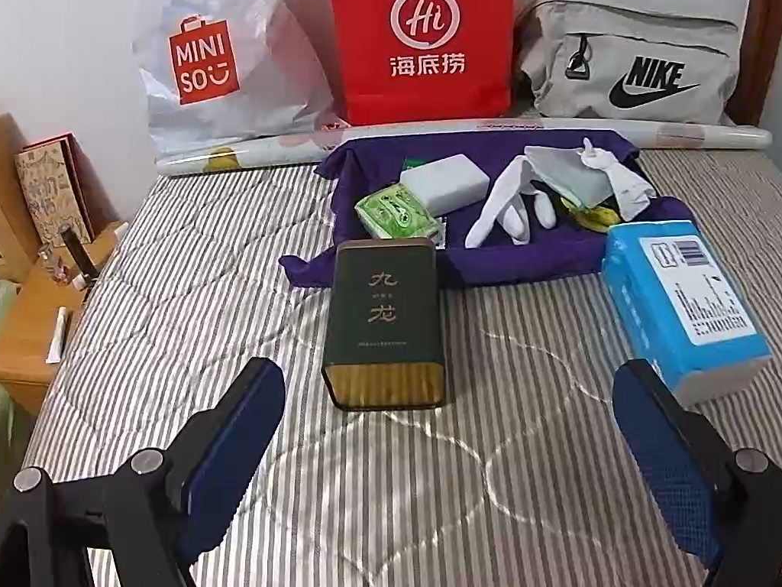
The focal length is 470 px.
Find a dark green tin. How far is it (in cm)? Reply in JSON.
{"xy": [385, 322], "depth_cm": 30.7}
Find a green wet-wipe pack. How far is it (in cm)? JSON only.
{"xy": [398, 213], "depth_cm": 43.1}
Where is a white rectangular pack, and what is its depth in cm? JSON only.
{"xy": [446, 181], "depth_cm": 47.1}
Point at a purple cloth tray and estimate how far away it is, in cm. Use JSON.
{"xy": [518, 261], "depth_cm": 40.1}
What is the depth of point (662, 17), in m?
0.565
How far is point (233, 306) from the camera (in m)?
0.398
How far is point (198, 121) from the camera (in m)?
0.520
